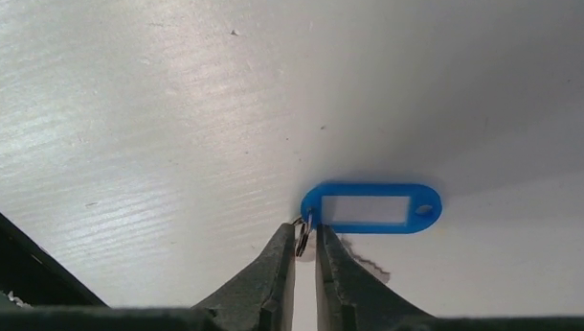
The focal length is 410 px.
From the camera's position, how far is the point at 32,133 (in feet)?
0.46

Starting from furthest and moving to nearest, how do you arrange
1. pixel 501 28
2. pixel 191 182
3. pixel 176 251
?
pixel 176 251, pixel 191 182, pixel 501 28

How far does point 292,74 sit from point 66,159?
0.09 meters

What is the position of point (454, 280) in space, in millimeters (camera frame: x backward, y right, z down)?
(-168, 68, 48)

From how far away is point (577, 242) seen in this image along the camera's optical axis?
0.15m

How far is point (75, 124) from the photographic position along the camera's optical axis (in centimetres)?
13.5

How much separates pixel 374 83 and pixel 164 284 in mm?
134

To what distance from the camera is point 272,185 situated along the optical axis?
0.471 ft

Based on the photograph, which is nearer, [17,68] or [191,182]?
[17,68]

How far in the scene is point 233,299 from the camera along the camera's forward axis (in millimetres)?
80

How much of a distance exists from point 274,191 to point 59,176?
3.04 inches

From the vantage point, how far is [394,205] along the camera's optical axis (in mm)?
144

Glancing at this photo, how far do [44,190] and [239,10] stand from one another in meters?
0.10

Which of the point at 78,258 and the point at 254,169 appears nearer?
the point at 254,169

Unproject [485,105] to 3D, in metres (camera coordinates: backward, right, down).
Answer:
(-0.116, 0.056, -0.017)

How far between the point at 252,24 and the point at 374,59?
0.110 ft

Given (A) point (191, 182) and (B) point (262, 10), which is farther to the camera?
(A) point (191, 182)

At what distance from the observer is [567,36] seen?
102 mm

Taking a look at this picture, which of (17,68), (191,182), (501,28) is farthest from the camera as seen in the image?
(191,182)

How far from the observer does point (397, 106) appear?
0.12 metres

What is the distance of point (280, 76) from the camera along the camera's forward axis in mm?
117

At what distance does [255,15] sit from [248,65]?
0.55 inches

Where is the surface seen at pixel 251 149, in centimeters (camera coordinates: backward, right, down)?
(-13.4, -1.3, -0.5)
